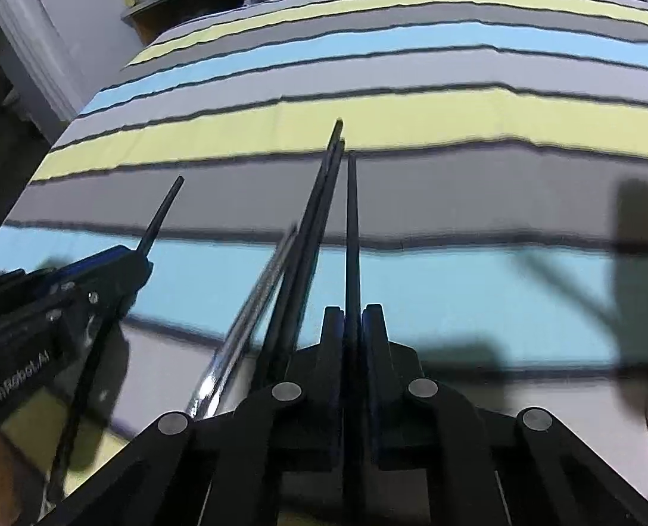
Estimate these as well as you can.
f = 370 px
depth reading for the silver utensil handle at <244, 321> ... 142 millimetres.
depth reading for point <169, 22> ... 1085 millimetres.
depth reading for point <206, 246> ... 170 millimetres.
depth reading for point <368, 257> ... 142 millimetres.
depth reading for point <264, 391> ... 82 millimetres.
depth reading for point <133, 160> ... 236 millimetres.
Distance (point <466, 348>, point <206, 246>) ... 123 millimetres.
